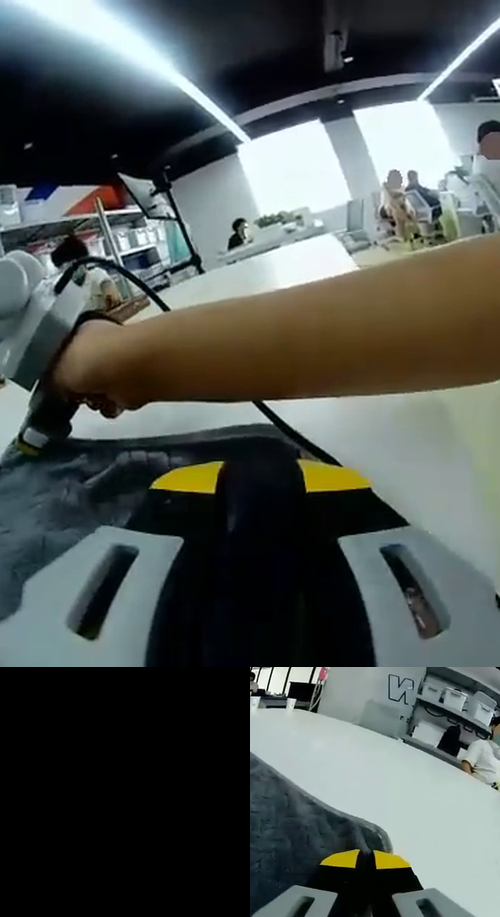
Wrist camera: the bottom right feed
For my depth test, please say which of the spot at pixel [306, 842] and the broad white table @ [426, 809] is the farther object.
broad white table @ [426, 809]
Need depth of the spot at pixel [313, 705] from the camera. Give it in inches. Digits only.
90.1
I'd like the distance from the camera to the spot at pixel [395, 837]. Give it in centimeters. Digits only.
17.8
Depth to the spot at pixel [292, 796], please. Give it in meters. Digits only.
0.163
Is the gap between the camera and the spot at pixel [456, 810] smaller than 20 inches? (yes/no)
yes
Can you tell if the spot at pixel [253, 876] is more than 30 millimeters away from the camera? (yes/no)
yes
